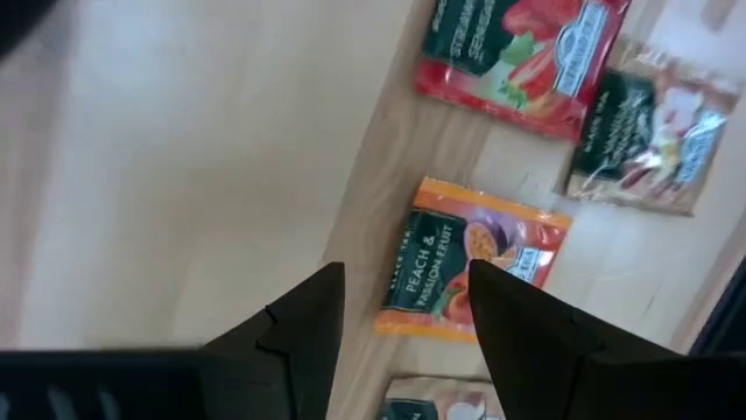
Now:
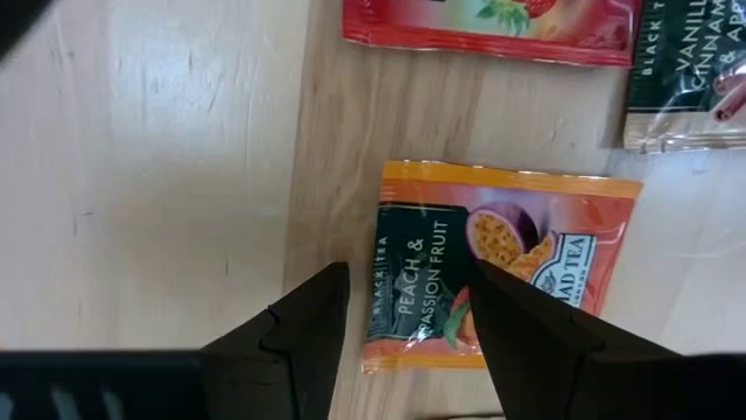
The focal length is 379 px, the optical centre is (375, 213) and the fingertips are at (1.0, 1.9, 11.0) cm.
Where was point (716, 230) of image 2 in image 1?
[612, 260]
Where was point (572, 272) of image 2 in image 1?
[524, 273]
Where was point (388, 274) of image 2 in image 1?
[405, 259]
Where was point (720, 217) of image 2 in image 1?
[616, 252]
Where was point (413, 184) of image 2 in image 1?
[437, 197]
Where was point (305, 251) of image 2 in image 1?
[347, 231]
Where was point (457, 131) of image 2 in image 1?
[467, 164]
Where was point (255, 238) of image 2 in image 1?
[317, 213]
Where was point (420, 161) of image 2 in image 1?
[445, 181]
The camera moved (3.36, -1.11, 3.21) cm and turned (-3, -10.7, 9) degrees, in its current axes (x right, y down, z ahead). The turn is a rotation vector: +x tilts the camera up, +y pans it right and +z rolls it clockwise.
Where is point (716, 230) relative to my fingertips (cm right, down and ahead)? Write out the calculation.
In image 1: (612, 260)
Lens distortion: small
With the camera's turn undone = (612, 260) rotated by (3, 10.7, -9) degrees = (728, 196)
Disparity in y = 196 - 230 = -34 px
Pixels from centre = 196 - 213 = -17 px
Depth = (focal length * move down - pixels from centre * move ahead) / disparity = (379 * (-1.11) - (-17) * 3.21) / (-34) = (-420.69 - (-54.57)) / (-34) = -366.12 / (-34) = 10.8 cm
Right of the camera: about 9.9 cm
Down from the camera: about 0.5 cm
Offset = (right, down, depth) - fingertips = (9.9, 0.5, 10.8) - (1.0, 1.9, 11.0) = (8.9, -1.4, -0.2) cm
If I closed now, would that point be between the fingertips? no
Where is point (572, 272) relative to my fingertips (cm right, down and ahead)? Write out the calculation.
In image 1: (524, 273)
Lens distortion: small
With the camera's turn undone = (524, 273) rotated by (3, 10.7, -9) degrees = (619, 226)
Disparity in x = 619 - 572 = 47 px
Pixels from centre = 619 - 375 = 244 px
Depth = (focal length * move right - pixels from centre * move ahead) / disparity = (379 * 3.36 - 244 * 3.21) / 47 = (1273.44 - 783.24) / 47 = 490.2 / 47 = 10.4 cm
Right of the camera = (x - centre x) * depth / focal length = (572 - 375) * 10.4 / 379 = 5.4 cm
Down from the camera = (y - centre y) * depth / focal length = (272 - 213) * 10.4 / 379 = 1.6 cm
Offset = (right, down, depth) - fingertips = (5.4, 1.6, 10.4) - (1.0, 1.9, 11.0) = (4.4, -0.3, -0.6) cm
If I closed now, would that point be between the fingertips? maybe
